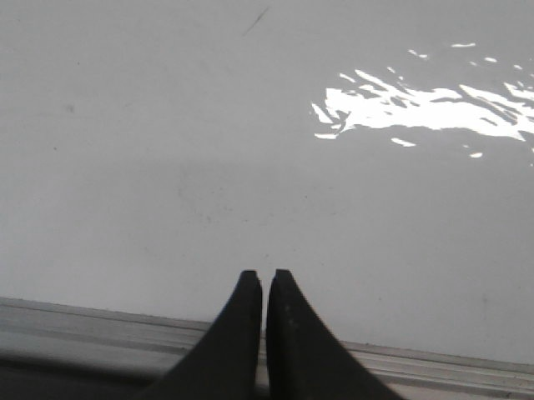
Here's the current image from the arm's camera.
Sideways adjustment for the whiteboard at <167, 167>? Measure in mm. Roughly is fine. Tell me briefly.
38 millimetres left, roughly.
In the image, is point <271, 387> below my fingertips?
Yes.
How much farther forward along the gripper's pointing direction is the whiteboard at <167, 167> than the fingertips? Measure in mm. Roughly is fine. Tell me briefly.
Something like 57 millimetres.
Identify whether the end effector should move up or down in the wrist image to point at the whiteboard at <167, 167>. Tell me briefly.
Up from the camera's view.
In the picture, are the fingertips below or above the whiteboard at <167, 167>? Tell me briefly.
The fingertips appear below the whiteboard at <167, 167> in the picture.
